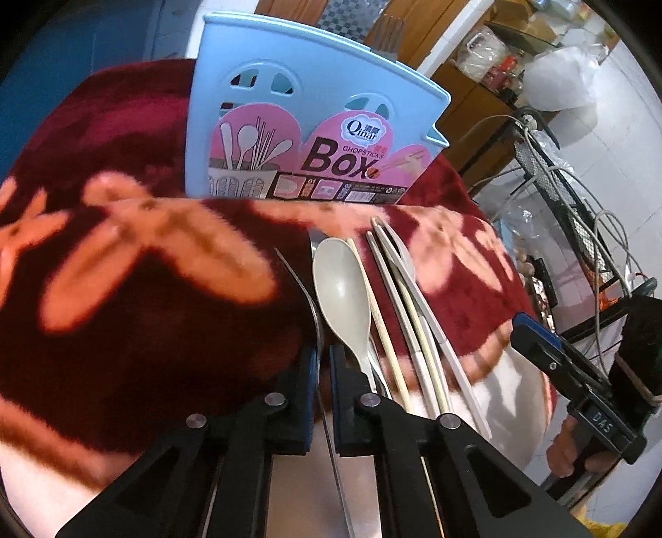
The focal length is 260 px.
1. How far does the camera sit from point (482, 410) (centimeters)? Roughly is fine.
15 cm
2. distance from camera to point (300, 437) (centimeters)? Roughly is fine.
6 cm
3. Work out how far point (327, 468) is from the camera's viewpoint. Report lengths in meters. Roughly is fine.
0.10 m
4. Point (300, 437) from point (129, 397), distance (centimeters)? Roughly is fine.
8 cm
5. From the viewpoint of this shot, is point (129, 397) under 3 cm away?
No
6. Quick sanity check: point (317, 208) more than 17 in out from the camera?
No
